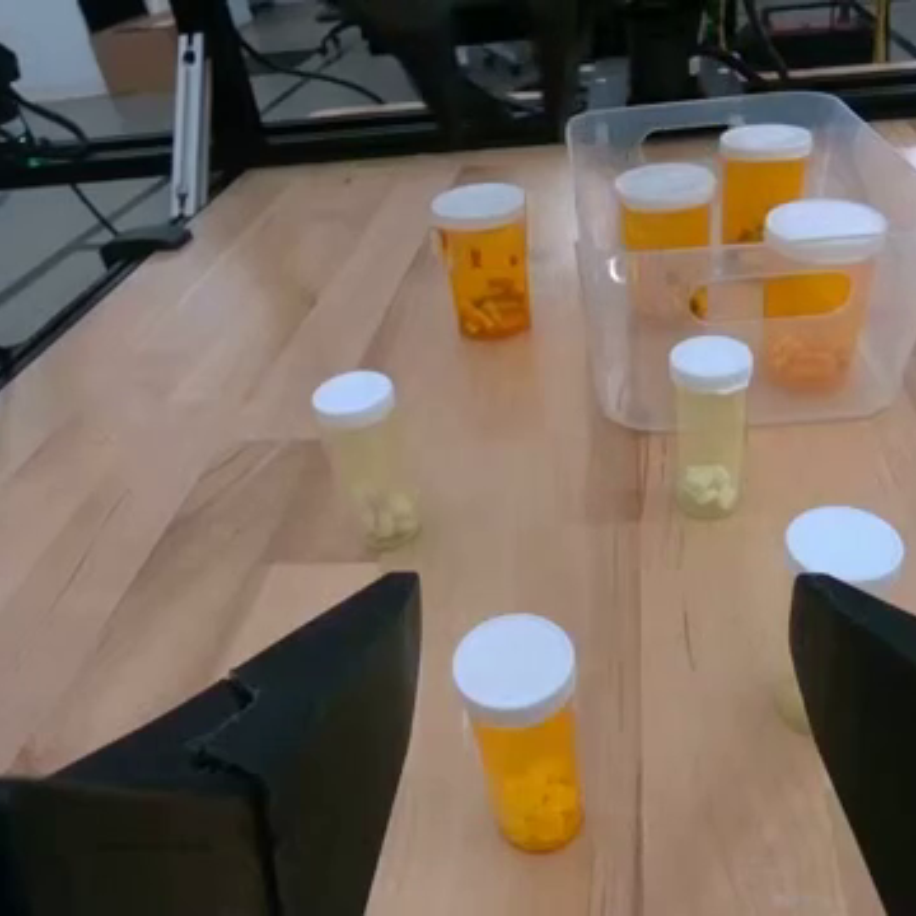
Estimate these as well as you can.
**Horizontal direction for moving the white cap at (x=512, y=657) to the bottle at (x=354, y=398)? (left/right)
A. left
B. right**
A. left

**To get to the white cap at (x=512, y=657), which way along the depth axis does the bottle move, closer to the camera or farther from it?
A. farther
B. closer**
B. closer

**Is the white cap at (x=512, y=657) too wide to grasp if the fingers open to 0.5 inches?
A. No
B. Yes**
B. Yes

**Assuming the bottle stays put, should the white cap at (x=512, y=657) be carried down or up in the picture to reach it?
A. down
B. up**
B. up

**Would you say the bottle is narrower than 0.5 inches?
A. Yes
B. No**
B. No

